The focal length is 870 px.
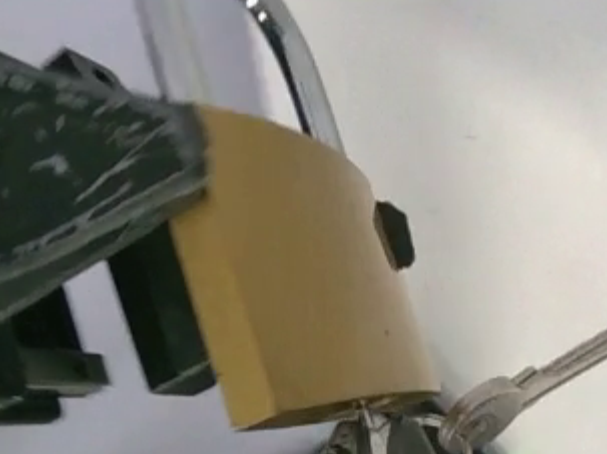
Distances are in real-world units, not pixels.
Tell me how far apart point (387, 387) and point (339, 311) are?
1.6 cm

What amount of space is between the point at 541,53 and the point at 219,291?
206 millimetres

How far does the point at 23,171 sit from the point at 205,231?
0.096ft

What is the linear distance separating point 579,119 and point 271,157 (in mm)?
181

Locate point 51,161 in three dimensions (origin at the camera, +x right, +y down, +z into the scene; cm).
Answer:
(-3.7, -0.9, 13.5)

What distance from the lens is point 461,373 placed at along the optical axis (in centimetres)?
46.2

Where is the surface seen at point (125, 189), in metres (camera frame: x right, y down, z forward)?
(-0.025, -0.005, 0.130)

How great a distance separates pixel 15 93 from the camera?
139 mm

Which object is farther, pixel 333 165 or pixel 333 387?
pixel 333 165

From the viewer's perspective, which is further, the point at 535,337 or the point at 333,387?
the point at 535,337

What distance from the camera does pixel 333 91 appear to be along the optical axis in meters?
0.486

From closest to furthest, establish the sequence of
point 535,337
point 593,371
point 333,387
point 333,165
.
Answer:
1. point 333,387
2. point 333,165
3. point 593,371
4. point 535,337

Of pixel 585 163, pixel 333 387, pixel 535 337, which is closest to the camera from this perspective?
pixel 333 387

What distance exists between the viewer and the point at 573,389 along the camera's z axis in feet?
1.168

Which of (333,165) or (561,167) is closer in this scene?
(333,165)

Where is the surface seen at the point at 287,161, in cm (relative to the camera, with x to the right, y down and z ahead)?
(-0.2, -1.0, 14.6)

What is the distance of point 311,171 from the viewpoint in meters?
0.149

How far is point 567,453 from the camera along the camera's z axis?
0.381 m

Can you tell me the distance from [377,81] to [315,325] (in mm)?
308

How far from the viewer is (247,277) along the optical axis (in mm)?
132

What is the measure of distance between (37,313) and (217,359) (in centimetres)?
10.6

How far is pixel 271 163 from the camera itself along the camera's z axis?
142 mm

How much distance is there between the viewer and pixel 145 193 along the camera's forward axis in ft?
0.422
